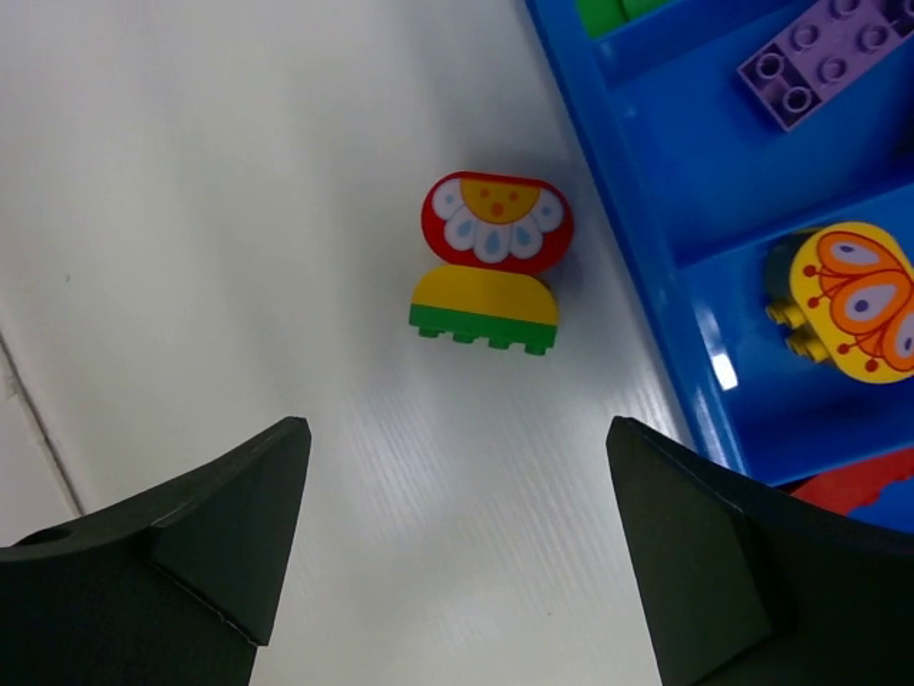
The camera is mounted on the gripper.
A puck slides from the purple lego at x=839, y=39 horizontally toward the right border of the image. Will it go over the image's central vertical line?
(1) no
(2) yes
1
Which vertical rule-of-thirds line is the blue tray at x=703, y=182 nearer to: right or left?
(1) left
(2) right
2
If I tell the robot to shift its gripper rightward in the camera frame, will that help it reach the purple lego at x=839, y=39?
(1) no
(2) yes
2
